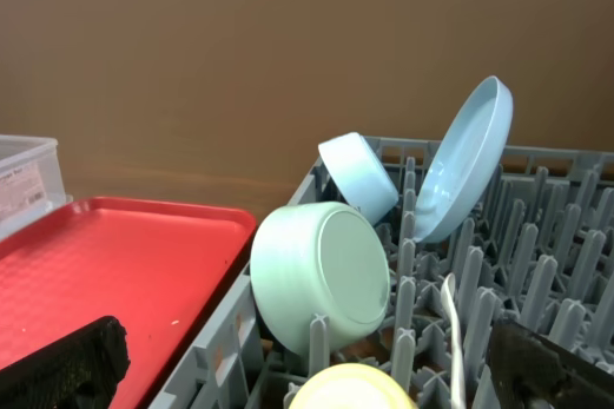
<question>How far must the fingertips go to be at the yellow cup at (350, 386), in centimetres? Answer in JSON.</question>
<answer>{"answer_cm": 9.2}</answer>
